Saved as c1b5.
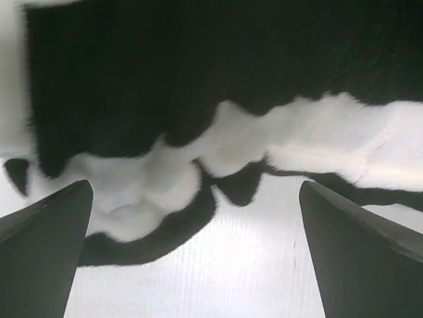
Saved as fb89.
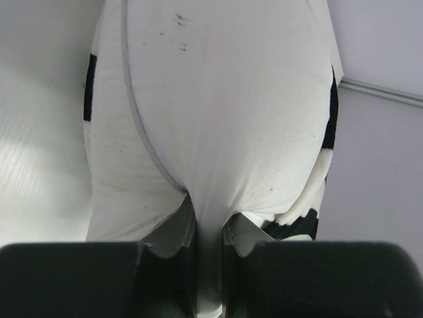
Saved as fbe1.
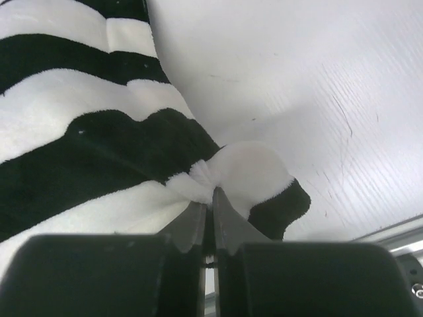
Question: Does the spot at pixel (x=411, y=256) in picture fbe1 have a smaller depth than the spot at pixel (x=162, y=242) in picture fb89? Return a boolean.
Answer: false

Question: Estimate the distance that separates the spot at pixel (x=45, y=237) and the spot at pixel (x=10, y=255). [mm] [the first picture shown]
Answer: 20 mm

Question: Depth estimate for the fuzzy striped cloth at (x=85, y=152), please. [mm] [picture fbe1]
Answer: 182 mm

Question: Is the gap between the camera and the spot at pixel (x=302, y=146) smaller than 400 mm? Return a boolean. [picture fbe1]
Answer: true

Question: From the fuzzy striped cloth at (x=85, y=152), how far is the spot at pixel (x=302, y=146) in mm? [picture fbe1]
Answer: 226 mm

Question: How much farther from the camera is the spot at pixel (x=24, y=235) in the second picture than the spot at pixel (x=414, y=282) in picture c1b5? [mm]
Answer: 246 mm

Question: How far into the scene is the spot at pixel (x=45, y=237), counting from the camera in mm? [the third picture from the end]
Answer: 106 mm

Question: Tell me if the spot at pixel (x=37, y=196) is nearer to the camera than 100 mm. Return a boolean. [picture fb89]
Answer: false

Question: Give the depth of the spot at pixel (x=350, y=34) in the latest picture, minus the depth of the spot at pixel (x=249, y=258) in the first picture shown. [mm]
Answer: -71 mm

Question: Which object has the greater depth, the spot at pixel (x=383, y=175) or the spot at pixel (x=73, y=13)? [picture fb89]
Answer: the spot at pixel (x=383, y=175)

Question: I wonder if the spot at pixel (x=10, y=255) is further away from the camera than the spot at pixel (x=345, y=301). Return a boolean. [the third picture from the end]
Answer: false

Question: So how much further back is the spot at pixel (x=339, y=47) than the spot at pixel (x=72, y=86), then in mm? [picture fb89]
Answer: 500 mm

